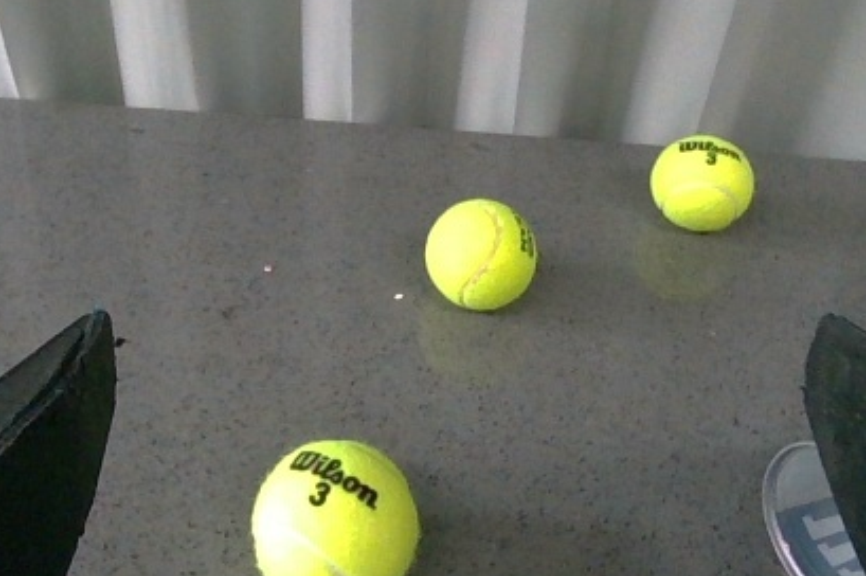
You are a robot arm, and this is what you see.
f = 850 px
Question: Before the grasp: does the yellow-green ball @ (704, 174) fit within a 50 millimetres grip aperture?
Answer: no

